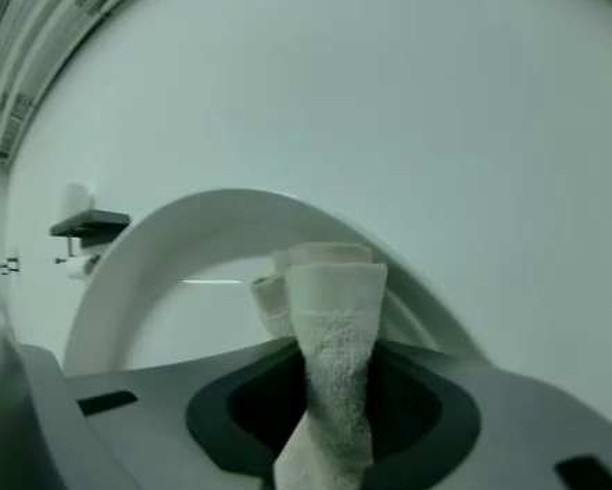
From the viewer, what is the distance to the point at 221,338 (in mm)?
145

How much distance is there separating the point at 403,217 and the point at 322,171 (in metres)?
0.104

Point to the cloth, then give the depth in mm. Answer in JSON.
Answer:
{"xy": [335, 301], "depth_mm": 84}

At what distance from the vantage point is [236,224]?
0.465 feet

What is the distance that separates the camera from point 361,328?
0.082m

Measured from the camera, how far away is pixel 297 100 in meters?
0.257

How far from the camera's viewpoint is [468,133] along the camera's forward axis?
0.194 m

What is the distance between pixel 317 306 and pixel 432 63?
1.232ft

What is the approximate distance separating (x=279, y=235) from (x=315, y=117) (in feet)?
0.633

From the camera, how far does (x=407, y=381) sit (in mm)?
63

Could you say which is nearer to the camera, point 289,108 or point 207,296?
point 207,296

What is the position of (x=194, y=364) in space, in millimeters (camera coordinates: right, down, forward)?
(-44, 46, 72)

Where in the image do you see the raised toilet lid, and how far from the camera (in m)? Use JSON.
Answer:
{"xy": [163, 251], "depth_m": 0.156}

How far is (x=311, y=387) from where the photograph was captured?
3.53 inches

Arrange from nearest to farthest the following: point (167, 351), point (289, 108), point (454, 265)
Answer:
1. point (167, 351)
2. point (454, 265)
3. point (289, 108)

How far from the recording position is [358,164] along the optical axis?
0.223 metres

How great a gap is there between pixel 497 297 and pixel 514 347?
0.061m

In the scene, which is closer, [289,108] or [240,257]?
[240,257]

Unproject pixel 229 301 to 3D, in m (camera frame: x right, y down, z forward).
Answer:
(-0.057, 0.042, 0.151)
